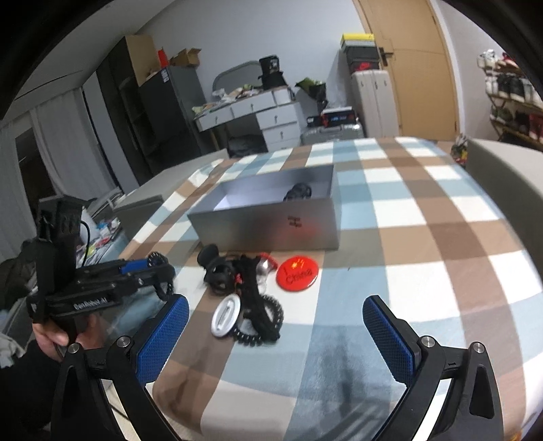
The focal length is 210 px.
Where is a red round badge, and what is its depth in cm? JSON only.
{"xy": [297, 274], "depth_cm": 20.0}
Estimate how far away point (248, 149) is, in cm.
195.8
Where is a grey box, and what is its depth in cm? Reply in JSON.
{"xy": [244, 215], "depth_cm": 22.5}
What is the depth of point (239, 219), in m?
0.231
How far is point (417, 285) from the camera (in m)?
0.151
